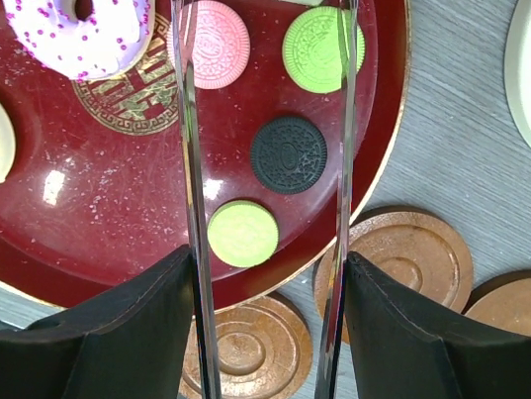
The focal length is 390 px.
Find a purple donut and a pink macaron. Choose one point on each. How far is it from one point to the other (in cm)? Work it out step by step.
Purple donut: pixel (97, 48), depth ≈ 18.3 cm
Pink macaron: pixel (221, 38), depth ≈ 20.7 cm
Offset in the image plane ≈ 5.8 cm
Depth offset = 20.7 − 18.3 = 2.4 cm
Straight-line distance = √(offset in the image plane² + depth offset²) = √(5.8² + 2.4²) = 6.3 cm
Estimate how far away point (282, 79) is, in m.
0.221
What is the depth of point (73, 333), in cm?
7.0
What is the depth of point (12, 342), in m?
0.045
